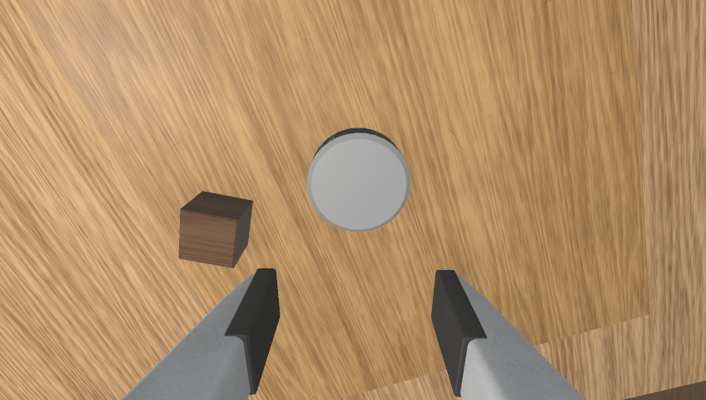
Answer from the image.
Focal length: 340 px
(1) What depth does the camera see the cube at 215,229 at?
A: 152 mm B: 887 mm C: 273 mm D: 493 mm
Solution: C
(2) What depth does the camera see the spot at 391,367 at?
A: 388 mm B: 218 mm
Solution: A
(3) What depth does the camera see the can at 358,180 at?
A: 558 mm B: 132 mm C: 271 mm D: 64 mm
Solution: C
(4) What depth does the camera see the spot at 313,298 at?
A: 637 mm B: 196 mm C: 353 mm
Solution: C
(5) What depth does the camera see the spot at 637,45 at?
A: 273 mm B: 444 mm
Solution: A
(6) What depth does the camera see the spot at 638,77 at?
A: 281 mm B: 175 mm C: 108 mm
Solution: A
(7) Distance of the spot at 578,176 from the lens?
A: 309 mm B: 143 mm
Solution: A
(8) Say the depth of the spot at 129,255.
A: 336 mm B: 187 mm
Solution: A
